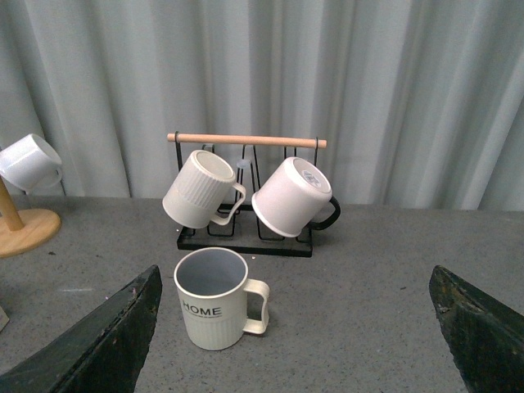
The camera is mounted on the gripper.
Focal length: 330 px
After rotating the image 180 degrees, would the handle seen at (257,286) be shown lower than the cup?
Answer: No
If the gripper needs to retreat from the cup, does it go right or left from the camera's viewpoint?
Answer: Right
